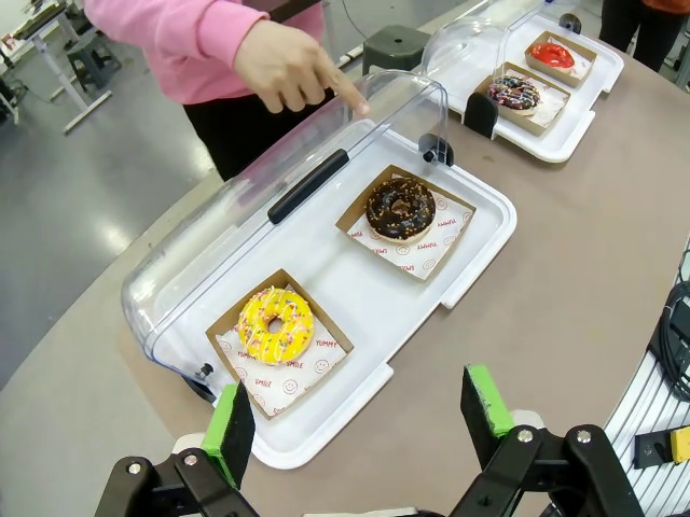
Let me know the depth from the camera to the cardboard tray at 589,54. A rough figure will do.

~64 cm

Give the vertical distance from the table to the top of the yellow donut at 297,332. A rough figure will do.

~4 cm

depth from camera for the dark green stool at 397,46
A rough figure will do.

~151 cm

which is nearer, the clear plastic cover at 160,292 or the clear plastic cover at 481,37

The clear plastic cover at 160,292

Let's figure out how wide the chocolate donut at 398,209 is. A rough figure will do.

~9 cm

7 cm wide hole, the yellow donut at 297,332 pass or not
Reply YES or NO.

NO

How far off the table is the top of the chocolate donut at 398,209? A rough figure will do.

~4 cm

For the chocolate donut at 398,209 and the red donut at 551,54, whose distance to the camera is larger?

The red donut

